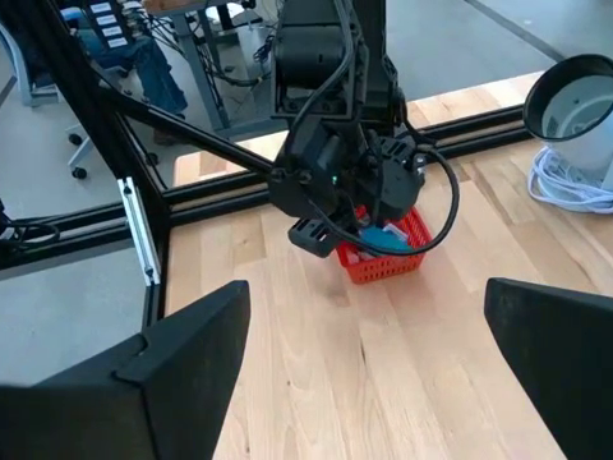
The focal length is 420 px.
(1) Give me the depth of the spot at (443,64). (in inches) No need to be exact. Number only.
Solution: 98
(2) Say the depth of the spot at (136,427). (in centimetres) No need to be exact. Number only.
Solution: 6
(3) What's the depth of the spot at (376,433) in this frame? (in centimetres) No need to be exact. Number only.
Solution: 40
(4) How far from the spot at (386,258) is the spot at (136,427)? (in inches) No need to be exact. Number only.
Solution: 17
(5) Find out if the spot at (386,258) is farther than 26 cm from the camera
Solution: yes
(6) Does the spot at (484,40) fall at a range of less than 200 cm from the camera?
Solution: no
